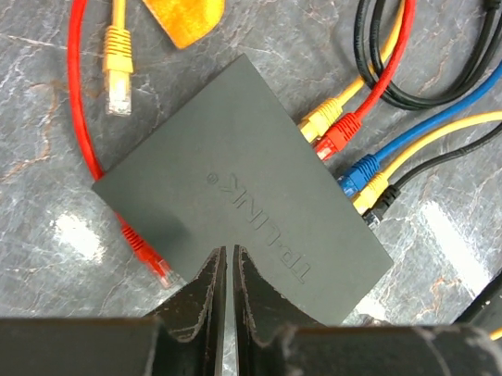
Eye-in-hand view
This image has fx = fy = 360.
Please say if the red plug seen at x=344, y=130 is on the left or right of the tool. right
Fingertips: closer than 230 mm to the yellow plug seen at x=367, y=197? yes
how far till the fingertips are even with the matte black switch box seen at x=229, y=174 56 mm
Forward distance along the approach axis, fingertips to the red plug seen at x=344, y=130? 90 mm
